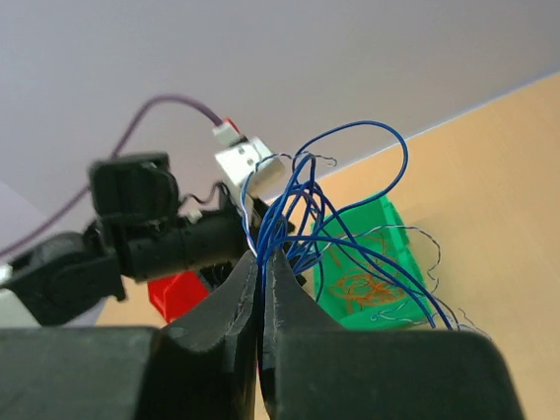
1. Would you say pixel column 132, row 81 is behind pixel column 222, row 161, depth-wise, from the camera's view?
Yes
2. What's the extra depth of pixel column 64, row 213 beyond pixel column 365, row 216, in metres? Answer in a sentence.
Measured from the camera, pixel column 64, row 213 sits behind pixel column 365, row 216 by 0.399 m.
3. which of pixel column 433, row 227 and pixel column 138, row 166 does the camera see from farther away
Answer in a sentence.
Of the pair pixel column 433, row 227 and pixel column 138, row 166, the one farther out is pixel column 433, row 227.
4. Does pixel column 397, row 46 lie beyond 0.9 m of the camera?
No
5. How far are pixel column 64, row 213 and pixel column 138, row 166 from each other, in metres? Answer in a sentence.
Pixel column 64, row 213 and pixel column 138, row 166 are 0.761 m apart.
6. What is the distance between pixel column 433, row 227 and pixel column 397, row 46, measured point to point, in metres? Answer in a sentence.
The distance from pixel column 433, row 227 to pixel column 397, row 46 is 0.309 m.
